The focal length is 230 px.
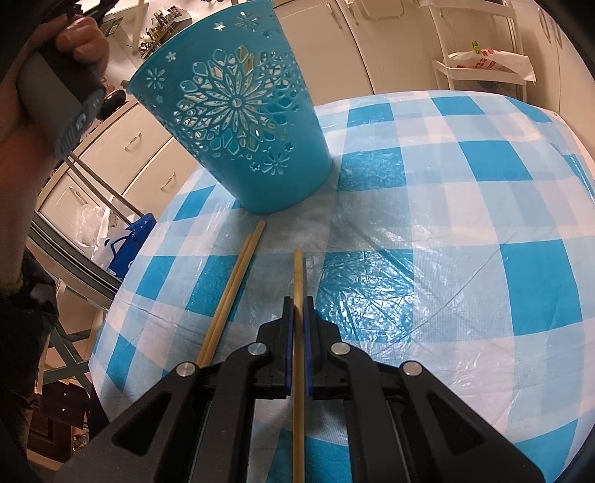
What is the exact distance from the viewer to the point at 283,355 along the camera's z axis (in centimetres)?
7.9

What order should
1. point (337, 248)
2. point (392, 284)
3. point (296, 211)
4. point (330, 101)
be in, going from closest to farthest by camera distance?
point (392, 284) < point (337, 248) < point (296, 211) < point (330, 101)

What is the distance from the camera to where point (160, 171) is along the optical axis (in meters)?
1.058

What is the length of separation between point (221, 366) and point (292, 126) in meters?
0.147

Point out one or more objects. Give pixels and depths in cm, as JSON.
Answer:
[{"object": "blue-and-white checked cloth", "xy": [465, 223], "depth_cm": 11.3}]

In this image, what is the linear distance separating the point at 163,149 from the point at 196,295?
1.283 metres

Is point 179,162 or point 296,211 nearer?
point 296,211

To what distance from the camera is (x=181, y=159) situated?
1177 millimetres

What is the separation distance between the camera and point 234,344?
0.135 m

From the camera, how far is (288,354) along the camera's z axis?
8.0 centimetres

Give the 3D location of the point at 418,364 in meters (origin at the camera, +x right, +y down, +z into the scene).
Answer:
(0.042, 0.041, 0.065)

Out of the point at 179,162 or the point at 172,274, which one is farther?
the point at 179,162

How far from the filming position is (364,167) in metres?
0.180

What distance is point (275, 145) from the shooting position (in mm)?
144

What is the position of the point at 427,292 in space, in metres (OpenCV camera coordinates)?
(0.067, 0.023, 0.104)

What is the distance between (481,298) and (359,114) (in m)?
0.245

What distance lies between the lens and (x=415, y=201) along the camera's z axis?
5.48 inches

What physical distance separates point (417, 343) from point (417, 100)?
275 millimetres
